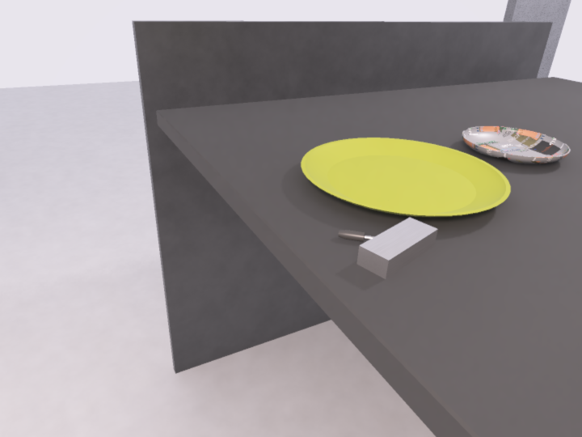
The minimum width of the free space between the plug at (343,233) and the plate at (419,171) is 3.3 centimeters.
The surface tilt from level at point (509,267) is 0°.
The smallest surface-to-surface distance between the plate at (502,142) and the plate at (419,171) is 4.3 centimeters.
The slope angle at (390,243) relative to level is 0°.
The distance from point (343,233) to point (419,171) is 20.8 centimeters.
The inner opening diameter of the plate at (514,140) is 14.6 centimeters.
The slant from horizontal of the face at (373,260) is 90°.
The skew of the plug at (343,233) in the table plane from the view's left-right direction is 13°.
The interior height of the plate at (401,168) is 1.5 centimeters.
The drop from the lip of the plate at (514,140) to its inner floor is 1.8 centimeters.
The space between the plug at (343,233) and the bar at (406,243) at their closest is 0.4 centimeters.
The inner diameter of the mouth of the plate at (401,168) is 23.8 centimeters.
